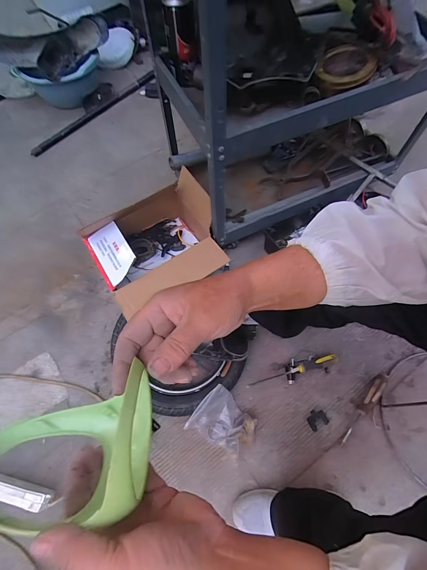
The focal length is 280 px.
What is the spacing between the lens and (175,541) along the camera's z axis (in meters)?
0.183

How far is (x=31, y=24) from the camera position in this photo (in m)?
1.386

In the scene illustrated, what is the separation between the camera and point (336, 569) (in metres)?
0.194

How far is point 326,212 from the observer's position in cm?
30.1

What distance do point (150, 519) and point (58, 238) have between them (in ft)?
3.202

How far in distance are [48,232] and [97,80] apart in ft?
2.344

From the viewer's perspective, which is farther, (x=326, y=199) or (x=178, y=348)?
(x=326, y=199)

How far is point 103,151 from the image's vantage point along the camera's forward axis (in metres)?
1.151

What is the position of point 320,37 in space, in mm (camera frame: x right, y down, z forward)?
(241, -558, 634)

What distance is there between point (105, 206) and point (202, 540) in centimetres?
104.4

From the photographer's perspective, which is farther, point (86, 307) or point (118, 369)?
point (86, 307)

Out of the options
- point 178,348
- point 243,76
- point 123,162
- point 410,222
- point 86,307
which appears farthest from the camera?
point 123,162

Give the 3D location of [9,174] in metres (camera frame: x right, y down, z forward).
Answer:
(-0.845, -0.458, 1.168)

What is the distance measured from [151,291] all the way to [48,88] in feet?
3.496

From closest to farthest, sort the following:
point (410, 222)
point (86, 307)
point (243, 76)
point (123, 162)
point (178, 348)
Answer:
point (178, 348), point (410, 222), point (243, 76), point (86, 307), point (123, 162)

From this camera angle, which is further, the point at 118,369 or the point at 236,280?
the point at 236,280

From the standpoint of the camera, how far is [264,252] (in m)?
0.957

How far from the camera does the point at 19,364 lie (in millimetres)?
811

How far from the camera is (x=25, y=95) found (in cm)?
128.0

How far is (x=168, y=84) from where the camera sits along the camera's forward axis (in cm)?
62.5

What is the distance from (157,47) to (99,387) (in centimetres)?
87.3

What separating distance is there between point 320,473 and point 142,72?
67.56 inches

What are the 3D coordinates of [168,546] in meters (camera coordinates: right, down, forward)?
(-0.029, 0.167, 0.179)
